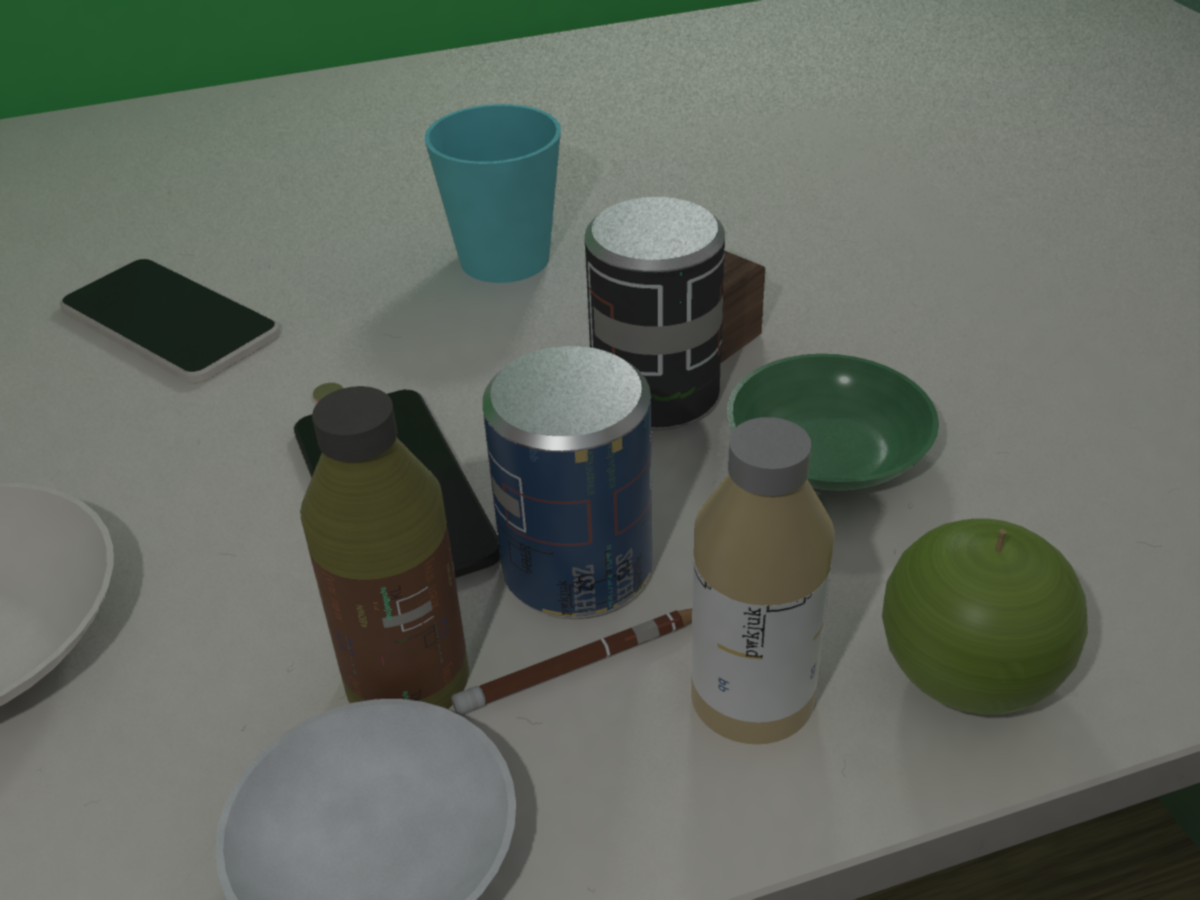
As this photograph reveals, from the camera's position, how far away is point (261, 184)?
936mm

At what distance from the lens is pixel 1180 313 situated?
2.494ft

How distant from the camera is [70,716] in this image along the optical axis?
0.546 m

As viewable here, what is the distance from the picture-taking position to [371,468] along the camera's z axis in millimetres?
462

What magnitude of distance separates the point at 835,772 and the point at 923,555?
0.097 meters

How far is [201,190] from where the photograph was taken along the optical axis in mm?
932

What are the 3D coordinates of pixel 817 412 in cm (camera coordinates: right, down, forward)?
(12.2, -2.1, 68.9)

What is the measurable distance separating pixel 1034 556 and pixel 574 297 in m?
0.384

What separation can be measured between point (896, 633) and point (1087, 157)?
1.848 ft

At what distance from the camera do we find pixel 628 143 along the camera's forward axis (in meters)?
0.969

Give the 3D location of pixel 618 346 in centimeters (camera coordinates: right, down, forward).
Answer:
(1.0, -5.5, 65.5)

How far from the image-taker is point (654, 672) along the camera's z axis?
554 mm

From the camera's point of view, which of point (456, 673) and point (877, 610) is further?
point (877, 610)

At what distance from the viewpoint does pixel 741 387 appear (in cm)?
67.3

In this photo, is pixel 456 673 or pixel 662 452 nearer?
pixel 456 673

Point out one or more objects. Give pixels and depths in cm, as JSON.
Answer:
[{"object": "cup", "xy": [497, 193], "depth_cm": 76.2}, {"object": "phone", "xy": [170, 319], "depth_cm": 77.9}]

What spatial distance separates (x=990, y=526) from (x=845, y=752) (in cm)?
11.3
